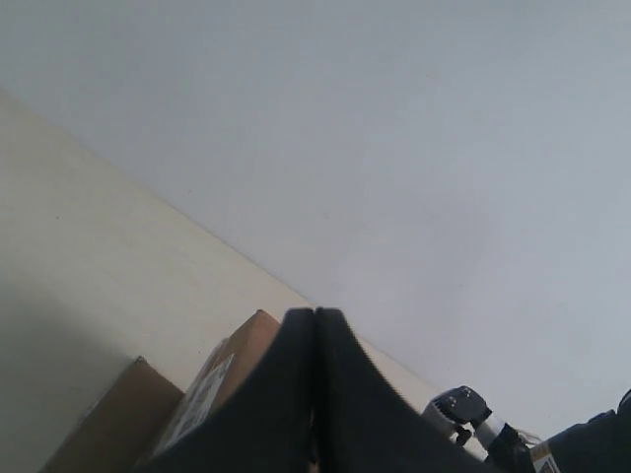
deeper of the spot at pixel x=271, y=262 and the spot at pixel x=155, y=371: the spot at pixel x=271, y=262
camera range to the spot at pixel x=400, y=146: 649 mm
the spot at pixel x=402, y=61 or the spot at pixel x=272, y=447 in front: the spot at pixel x=272, y=447
